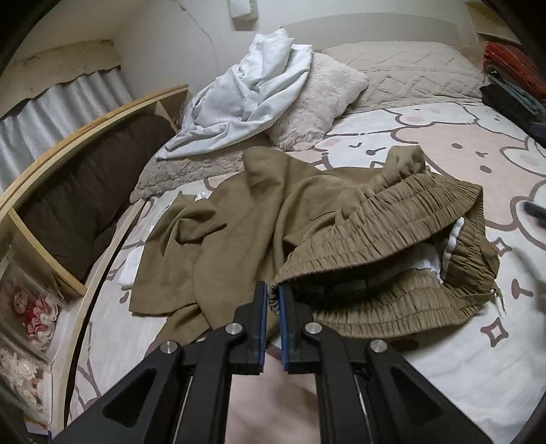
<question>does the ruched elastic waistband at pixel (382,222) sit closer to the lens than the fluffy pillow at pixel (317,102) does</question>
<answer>Yes</answer>
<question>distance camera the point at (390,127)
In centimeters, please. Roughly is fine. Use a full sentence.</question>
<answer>The distance between the lens and the point at (390,127) is 38 cm.</answer>
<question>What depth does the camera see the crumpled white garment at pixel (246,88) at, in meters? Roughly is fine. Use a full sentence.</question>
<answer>Relative to the camera, the crumpled white garment at pixel (246,88) sits at a depth of 0.41 m.</answer>
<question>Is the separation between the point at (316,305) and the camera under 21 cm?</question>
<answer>Yes</answer>
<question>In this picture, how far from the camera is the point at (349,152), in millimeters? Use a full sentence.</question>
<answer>The point at (349,152) has a depth from the camera of 363 mm.</answer>
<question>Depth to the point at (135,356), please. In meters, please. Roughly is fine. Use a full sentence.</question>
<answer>Measured from the camera, the point at (135,356) is 0.19 m away.</answer>
